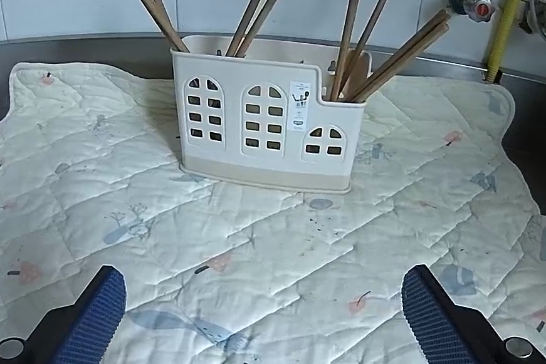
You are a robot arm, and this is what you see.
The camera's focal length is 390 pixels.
**Does the white utensil basket measure less than 8.9 cm from side to side?**
no

